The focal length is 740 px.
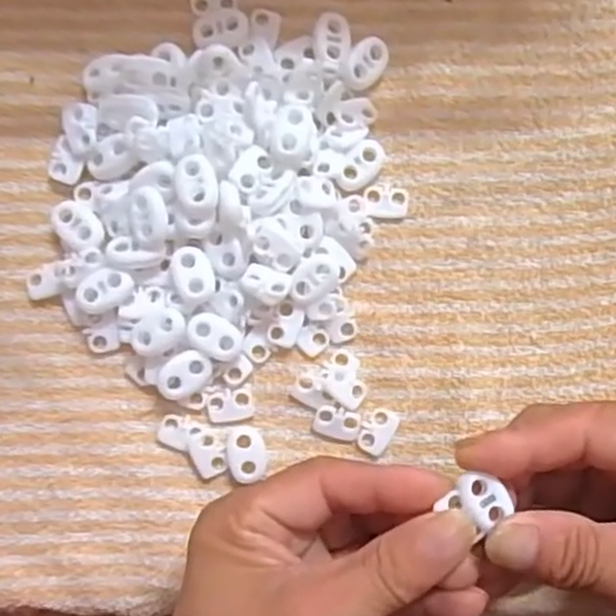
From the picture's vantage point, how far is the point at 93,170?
30.1 centimetres

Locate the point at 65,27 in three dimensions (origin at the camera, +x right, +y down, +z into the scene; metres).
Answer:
(-0.097, -0.112, 0.319)

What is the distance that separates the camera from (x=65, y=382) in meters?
0.299

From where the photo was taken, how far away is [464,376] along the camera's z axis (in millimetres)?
297

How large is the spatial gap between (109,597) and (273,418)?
96 mm

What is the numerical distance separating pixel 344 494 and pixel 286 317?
0.081 m

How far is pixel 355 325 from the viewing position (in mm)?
299

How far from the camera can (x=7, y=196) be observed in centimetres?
30.8

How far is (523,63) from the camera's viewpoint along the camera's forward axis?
31.3 centimetres

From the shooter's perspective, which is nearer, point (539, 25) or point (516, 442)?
point (516, 442)

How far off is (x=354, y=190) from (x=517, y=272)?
0.246 ft

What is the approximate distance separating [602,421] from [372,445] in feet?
0.314

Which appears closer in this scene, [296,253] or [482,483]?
[482,483]

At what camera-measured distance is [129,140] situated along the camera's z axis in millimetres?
294

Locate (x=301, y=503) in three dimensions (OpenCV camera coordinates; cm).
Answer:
(-0.2, 6.6, 24.4)

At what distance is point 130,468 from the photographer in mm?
295

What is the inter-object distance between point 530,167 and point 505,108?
0.027 metres

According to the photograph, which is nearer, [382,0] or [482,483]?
[482,483]

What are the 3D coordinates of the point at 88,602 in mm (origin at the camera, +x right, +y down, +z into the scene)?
(-86, 118, 291)

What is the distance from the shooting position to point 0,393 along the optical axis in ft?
0.977

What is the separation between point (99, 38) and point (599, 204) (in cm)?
21.6
